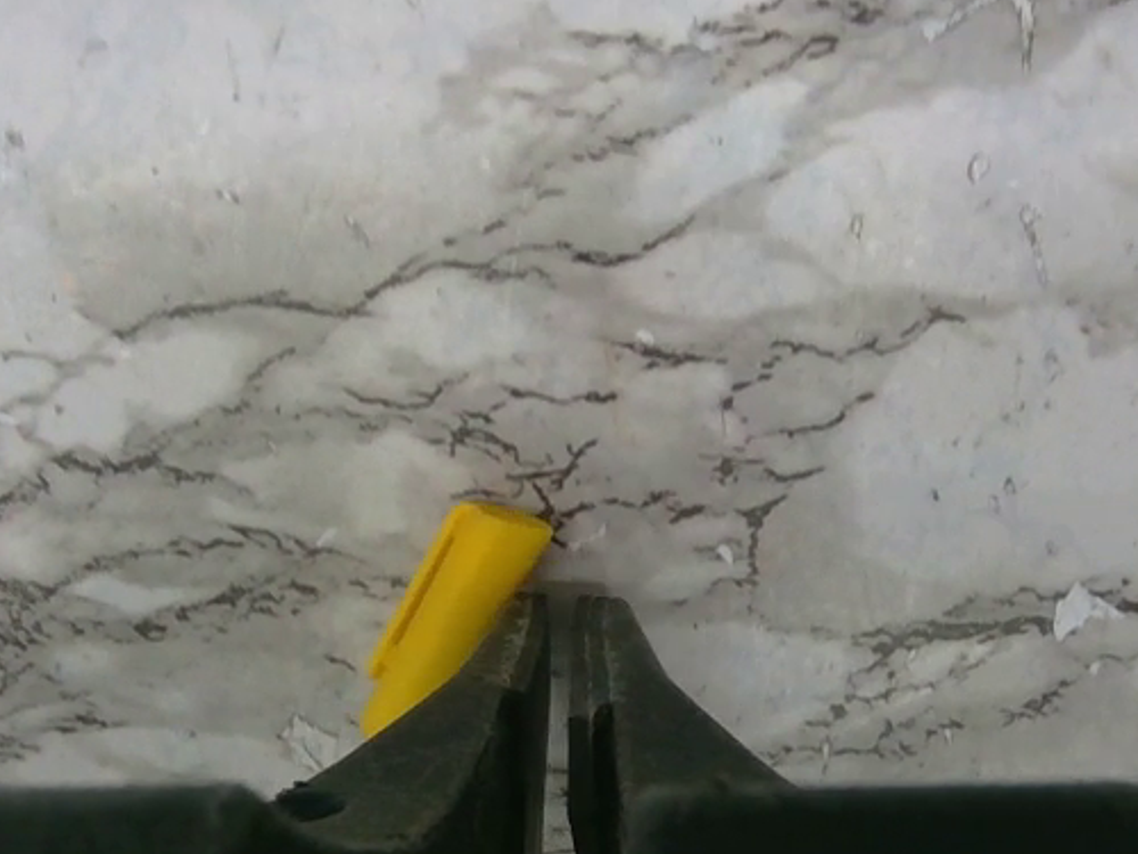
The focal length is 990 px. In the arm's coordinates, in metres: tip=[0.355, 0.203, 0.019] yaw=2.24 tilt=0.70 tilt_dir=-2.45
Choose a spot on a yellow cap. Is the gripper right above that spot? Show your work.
Yellow cap: at (488, 545)
Where the gripper would land: (568, 607)
Offset right in the picture ≈ -0.011 m
Offset up in the picture ≈ 0.012 m
Picture right, in the arm's axes = (cos(yaw), sin(yaw)) = (cos(2.24), sin(2.24)) = (-0.620, 0.784)
Picture up, in the arm's axes = (-sin(yaw), cos(yaw)) = (-0.784, -0.620)
Move = offset right × picture right + offset up × picture up = -0.011 × (-0.620, 0.784) + 0.012 × (-0.784, -0.620) = (-0.003, -0.016) m
New position = tip + move = (0.355, 0.203) + (-0.003, -0.016) = (0.352, 0.187) m
Distance to move = √((-0.003)² + (-0.016)²) = 0.016 m
Lined up (within 0.02 m)? 0.016 < 0.02, so yes
